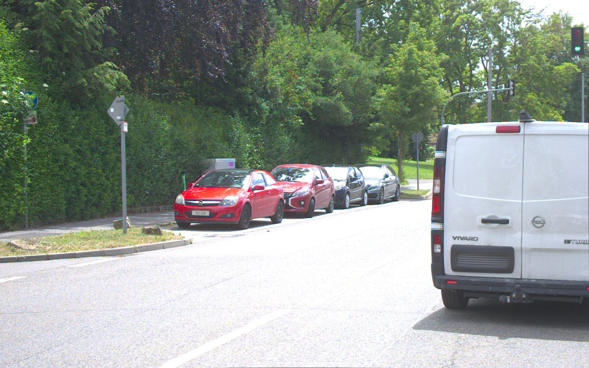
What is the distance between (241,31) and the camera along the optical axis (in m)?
32.6

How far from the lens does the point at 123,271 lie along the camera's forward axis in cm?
1536

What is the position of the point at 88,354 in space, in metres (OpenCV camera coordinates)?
(-1.61, 1.37, 8.31)

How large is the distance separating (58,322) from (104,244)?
28.7ft

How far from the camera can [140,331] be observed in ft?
31.0

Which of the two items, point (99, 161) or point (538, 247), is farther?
point (99, 161)

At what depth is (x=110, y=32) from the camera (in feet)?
86.6

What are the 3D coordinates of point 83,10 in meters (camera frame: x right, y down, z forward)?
(-5.03, -4.05, 25.26)

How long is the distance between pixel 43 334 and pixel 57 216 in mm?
15221

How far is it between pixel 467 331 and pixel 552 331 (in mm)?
776

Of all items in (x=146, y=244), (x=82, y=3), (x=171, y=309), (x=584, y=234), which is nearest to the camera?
(x=584, y=234)

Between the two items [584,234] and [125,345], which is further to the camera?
[584,234]

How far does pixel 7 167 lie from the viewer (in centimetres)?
2235

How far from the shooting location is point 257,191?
25.2m

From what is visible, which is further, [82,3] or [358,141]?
[358,141]

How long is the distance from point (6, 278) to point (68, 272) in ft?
3.84

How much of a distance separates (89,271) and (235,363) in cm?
819

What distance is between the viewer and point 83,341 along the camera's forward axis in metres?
9.06

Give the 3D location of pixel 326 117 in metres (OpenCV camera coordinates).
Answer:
(1.43, -2.64, 44.62)

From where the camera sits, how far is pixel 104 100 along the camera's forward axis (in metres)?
27.2

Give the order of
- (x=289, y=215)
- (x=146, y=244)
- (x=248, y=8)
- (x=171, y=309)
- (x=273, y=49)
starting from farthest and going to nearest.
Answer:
(x=273, y=49), (x=248, y=8), (x=289, y=215), (x=146, y=244), (x=171, y=309)

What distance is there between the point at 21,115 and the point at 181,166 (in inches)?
349

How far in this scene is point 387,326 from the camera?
987 centimetres
